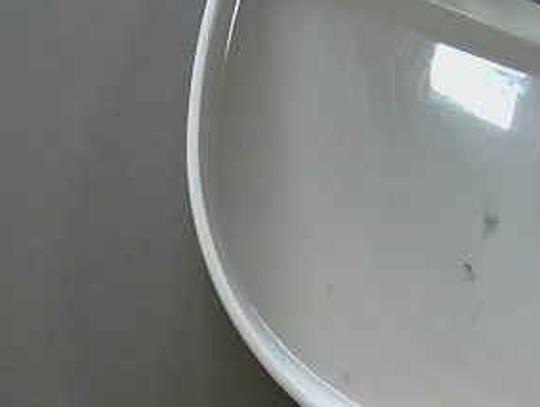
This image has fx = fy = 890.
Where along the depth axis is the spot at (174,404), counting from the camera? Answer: About 261 millimetres.
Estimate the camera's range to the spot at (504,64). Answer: About 302 millimetres.
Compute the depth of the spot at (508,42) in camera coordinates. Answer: About 304 millimetres.
